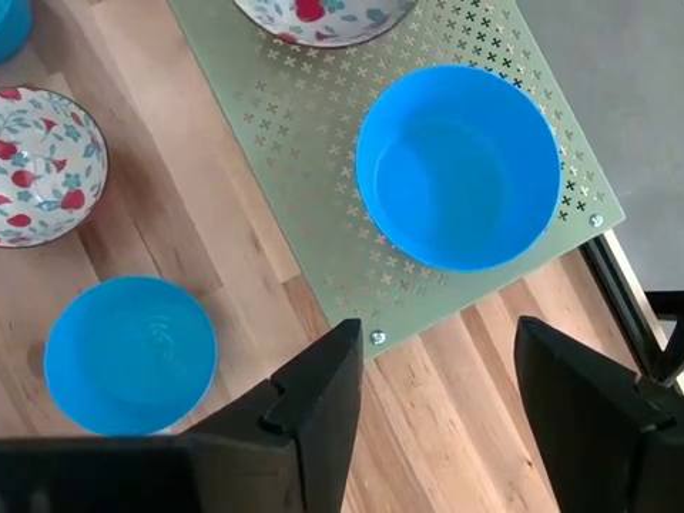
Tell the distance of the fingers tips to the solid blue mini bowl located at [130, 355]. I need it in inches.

~14.1 in.

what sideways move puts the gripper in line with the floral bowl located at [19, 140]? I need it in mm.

Left 317 mm.

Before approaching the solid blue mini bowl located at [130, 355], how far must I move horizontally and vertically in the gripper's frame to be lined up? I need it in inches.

Left 9.1 in, then down 6.0 in.

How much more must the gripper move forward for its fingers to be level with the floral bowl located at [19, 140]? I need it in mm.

~280 mm.

